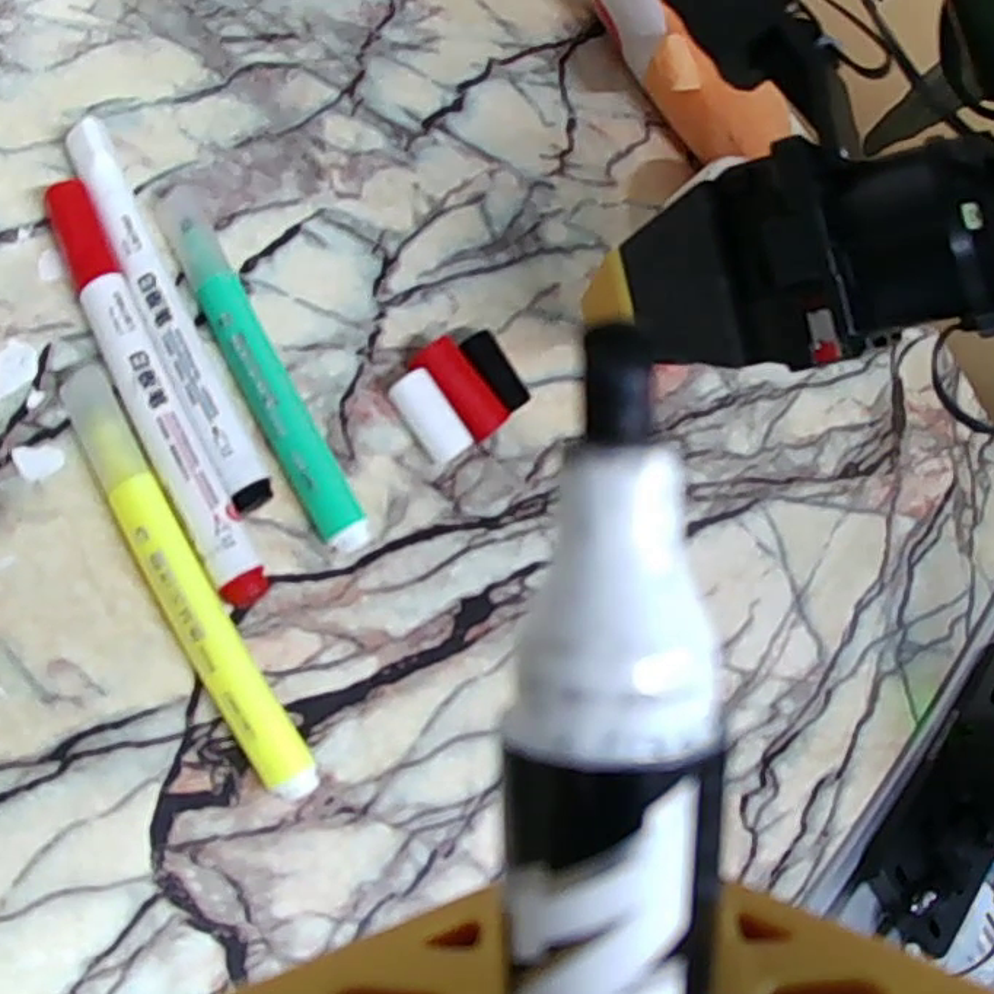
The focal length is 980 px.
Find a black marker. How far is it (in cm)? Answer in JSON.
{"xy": [612, 733], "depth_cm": 5.3}
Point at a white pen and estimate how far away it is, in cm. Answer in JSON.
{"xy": [198, 385], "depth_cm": 26.8}
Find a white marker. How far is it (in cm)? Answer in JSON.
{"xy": [134, 360], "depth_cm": 25.7}
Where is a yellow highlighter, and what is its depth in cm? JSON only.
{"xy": [193, 608], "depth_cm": 24.1}
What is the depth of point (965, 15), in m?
0.239
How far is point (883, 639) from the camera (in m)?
0.452
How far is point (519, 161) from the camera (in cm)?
43.2
